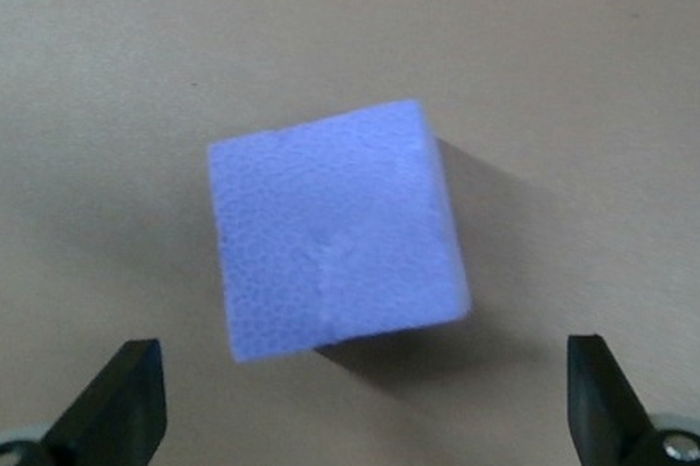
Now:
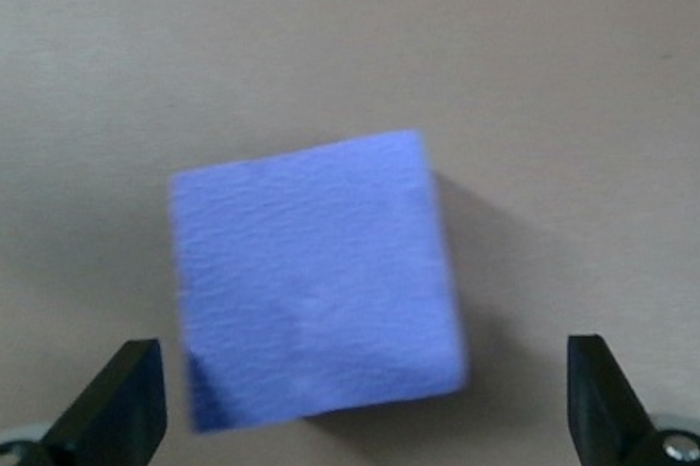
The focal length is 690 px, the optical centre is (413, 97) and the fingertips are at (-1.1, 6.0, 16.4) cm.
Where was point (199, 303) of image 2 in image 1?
[236, 252]
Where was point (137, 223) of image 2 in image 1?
[172, 189]
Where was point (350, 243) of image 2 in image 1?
[362, 198]
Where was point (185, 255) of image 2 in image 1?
[222, 212]
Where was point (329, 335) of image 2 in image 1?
[347, 275]
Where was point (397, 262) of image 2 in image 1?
[402, 213]
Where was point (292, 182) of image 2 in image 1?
[311, 147]
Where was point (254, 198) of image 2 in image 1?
[279, 162]
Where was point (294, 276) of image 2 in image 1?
[315, 227]
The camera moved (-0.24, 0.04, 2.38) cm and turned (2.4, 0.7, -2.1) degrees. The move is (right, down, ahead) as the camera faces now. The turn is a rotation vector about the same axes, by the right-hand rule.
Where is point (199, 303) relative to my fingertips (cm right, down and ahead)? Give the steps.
Match in image 1: (236, 252)
Lens distortion: small
Without the rotation = (236, 252) rotated by (-2.4, -0.7, 2.1) degrees = (219, 276)
Shift in y = 276 − 303 = -27 px
Pixels from centre = 276 − 97 = 179 px
Depth = (focal length × move down − pixels from centre × move ahead) ÷ shift = (690 × 0.04 − 179 × 2.38) ÷ (-27) = (27.6 − 426.02) ÷ (-27) = -398.42 ÷ (-27) = 14.8 cm
Right of the camera = (x − centre x) × depth ÷ focal length = (199 − 413) × 14.8 ÷ 690 = -4.6 cm
Down from the camera = (y − centre y) × depth ÷ focal length = (303 − 97) × 14.8 ÷ 690 = 4.4 cm
From the fingertips = (right, down, depth) − fingertips = (-4.6, 4.4, 14.8) − (-1.1, 6.0, 16.4) = (-3.5, -1.6, -1.6) cm
Between the fingers? maybe
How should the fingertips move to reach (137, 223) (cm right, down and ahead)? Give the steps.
Match in image 1: (172, 189)
Lens distortion: small
Without the rotation = (172, 189) rotated by (-2.4, -0.7, 2.1) degrees = (157, 210)
Shift in x = 157 − 137 = 20 px
Pixels from centre = 157 − 413 = -256 px
Depth = (focal length × move right − pixels from centre × move ahead) ÷ shift = (690 × (-0.24) − (-256) × 2.38) ÷ 20 = (-165.6 − (-609.28)) ÷ 20 = 443.68 ÷ 20 = 22.2 cm
Right of the camera = (x − centre x) × depth ÷ focal length = (137 − 413) × 22.2 ÷ 690 = -8.9 cm
Down from the camera = (y − centre y) × depth ÷ focal length = (223 − 97) × 22.2 ÷ 690 = 4.1 cm
From the fingertips = (right, down, depth) − fingertips = (-8.9, 4.1, 22.2) − (-1.1, 6.0, 16.4) = (-7.8, -1.9, 5.8) cm
Between the fingers? no
